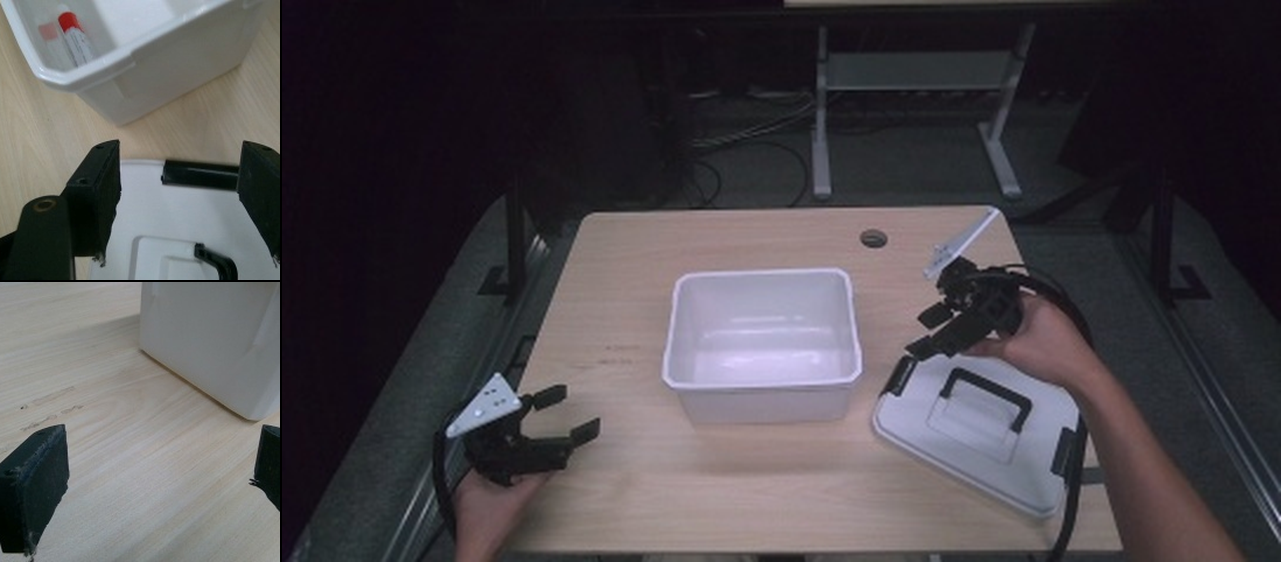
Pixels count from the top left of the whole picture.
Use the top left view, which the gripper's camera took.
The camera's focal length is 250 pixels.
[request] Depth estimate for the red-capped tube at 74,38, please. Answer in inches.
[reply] 10.5
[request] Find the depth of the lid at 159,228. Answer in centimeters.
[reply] 21.3
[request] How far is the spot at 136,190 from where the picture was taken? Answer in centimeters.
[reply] 22.2
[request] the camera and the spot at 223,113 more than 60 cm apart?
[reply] no
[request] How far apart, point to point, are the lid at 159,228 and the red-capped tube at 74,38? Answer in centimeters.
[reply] 20.7
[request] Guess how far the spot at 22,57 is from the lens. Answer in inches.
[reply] 12.0
